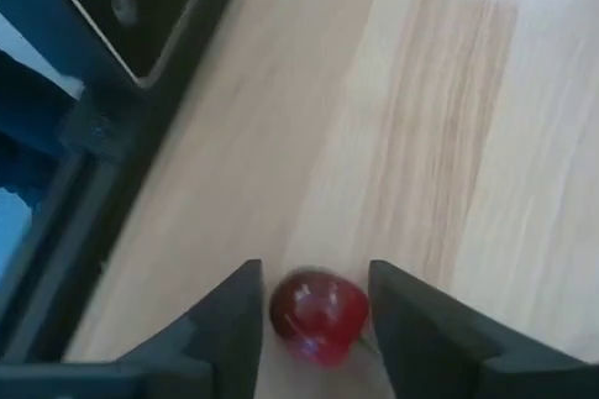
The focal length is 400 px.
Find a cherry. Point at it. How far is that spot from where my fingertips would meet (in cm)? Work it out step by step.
Where the fingertips would meet: at (318, 288), depth ≈ 10.9 cm
Cherry: at (319, 302), depth ≈ 9.2 cm
Ahead = object depth - fingertip depth = 9.2 - 10.9 = -1.7 cm
Right of the fingertips ≈ -0.2 cm
Down from the fingertips ≈ 0.0 cm
Straight-line distance = √(ahead² + right² + down²) = √((-1.7)² + (-0.2)² + 0.0²) = 1.7 cm
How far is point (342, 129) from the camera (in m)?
0.13
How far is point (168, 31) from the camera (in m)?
0.12
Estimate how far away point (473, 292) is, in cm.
11.0
